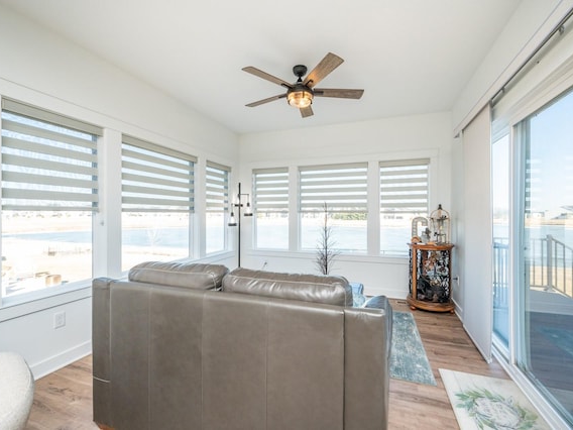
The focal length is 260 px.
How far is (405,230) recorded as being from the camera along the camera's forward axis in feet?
13.2

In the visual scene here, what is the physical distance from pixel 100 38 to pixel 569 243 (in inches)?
146

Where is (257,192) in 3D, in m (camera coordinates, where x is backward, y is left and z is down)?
(-4.98, 0.53, -0.43)

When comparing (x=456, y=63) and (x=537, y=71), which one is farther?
(x=456, y=63)

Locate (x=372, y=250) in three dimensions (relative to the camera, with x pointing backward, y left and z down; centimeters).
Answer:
(-416, -138, 57)

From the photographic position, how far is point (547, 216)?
67.2 inches

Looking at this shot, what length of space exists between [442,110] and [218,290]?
3906 mm

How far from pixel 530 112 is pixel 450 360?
2.09 metres

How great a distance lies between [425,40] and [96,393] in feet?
11.3

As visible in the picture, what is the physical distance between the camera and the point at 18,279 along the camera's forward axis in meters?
2.13

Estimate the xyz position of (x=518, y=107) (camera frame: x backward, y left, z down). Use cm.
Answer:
(-200, -179, -83)

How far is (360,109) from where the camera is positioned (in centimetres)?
369

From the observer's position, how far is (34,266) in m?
2.25

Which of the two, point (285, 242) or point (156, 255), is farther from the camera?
point (285, 242)

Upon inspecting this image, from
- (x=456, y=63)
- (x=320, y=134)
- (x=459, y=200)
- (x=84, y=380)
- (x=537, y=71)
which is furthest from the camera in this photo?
(x=320, y=134)

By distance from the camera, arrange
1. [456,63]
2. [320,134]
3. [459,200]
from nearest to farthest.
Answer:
1. [456,63]
2. [459,200]
3. [320,134]

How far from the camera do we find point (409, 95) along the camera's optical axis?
324cm

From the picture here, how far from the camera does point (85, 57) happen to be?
2421mm

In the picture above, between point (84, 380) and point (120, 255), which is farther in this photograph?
point (120, 255)

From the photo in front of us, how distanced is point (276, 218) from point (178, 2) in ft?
11.2

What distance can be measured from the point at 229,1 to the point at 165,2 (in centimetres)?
45

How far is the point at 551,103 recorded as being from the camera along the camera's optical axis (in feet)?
5.46

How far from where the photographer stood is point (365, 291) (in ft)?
13.6
